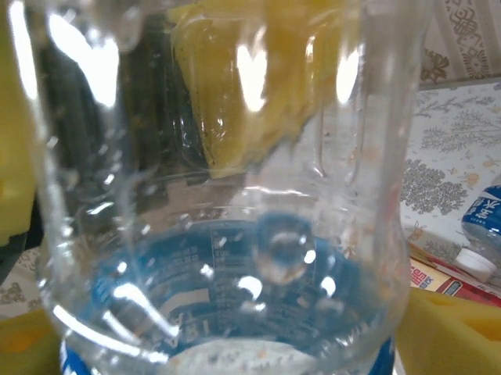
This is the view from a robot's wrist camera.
Operator: Does the blue label seen at (484,212) need to be pushed right or left to be horizontally centred in the photo?
Robot: left
Operator: Given the location of the blue label seen at (484,212), what camera-frame translation (left/right, up/down, forward/back) would bring the white cap seen at (468,261) to it? Report lengths in inches. Count left and down and forward as positive.
Robot: -0.5, -1.8, -0.1
